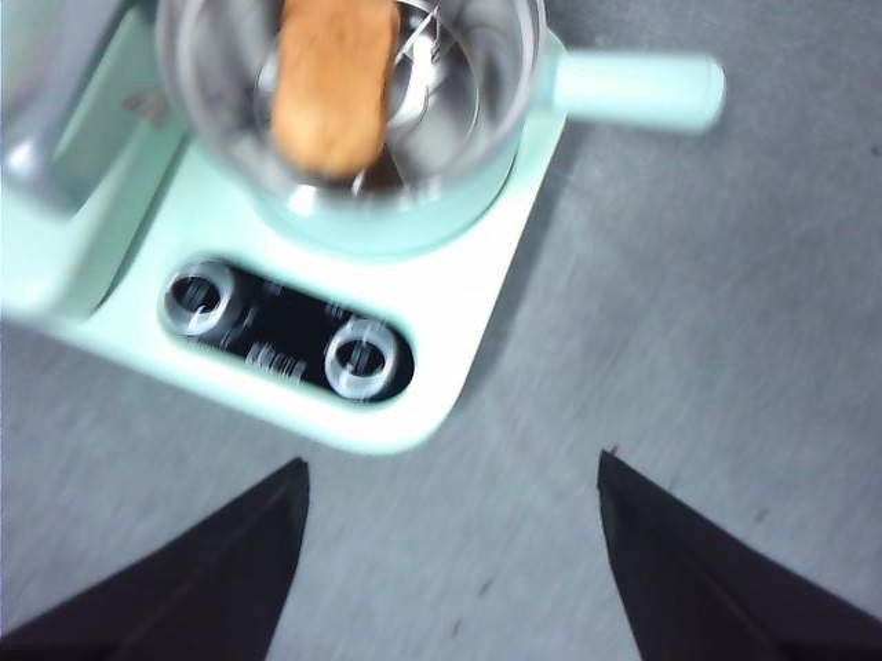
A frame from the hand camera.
Tell me how to nudge the arm so it's aiming right at the light-brown potato. 0.049 metres to the left; 0.089 metres up
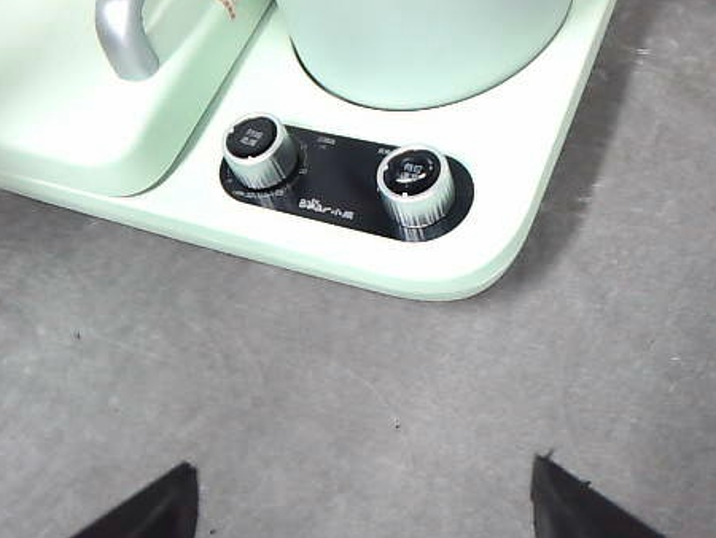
Tell me how to nudge the arm so it's aiming right at the silver handle. 0.117 metres to the left; 0.067 metres up
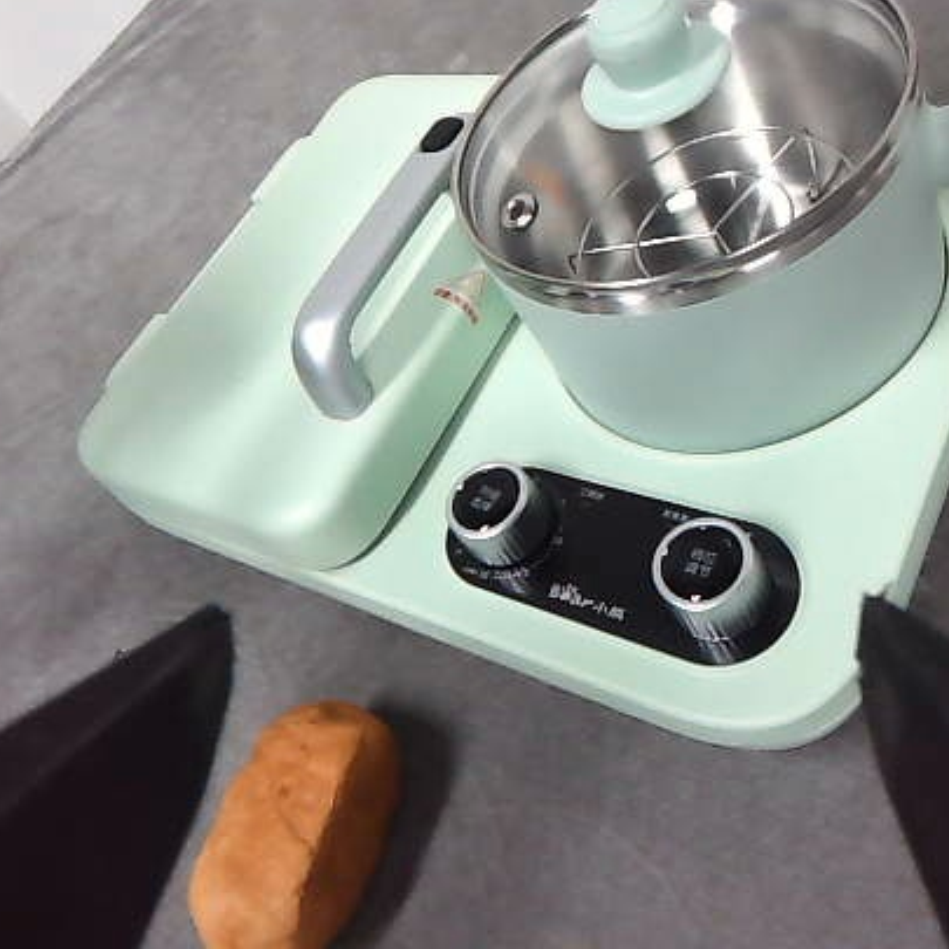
Tell me how to nudge the arm so it's aiming right at the lid at (699, 127). 0.050 metres to the right; 0.025 metres up
